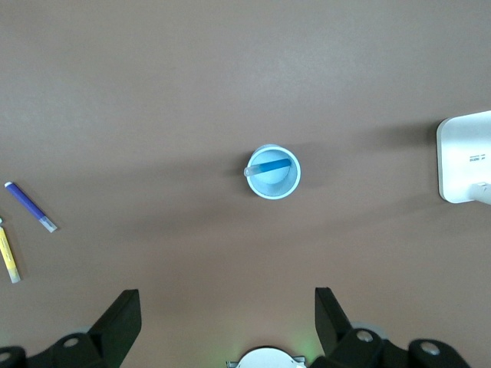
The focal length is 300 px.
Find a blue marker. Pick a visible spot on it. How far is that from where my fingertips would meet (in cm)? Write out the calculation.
Where the fingertips would meet: at (227, 293), depth ≈ 16.4 cm
Blue marker: at (12, 188), depth ≈ 60.1 cm
Forward = object depth − fingertip depth = 60.1 − 16.4 = 43.7 cm
Right of the fingertips ≈ -46.9 cm
Down from the fingertips ≈ -5.4 cm
Total distance = √(forward² + right² + down²) = √(43.7² + (-46.9)² + (-5.4)²) = 64.3 cm
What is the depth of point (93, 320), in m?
0.69
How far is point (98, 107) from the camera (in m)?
0.57
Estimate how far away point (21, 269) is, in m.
0.66
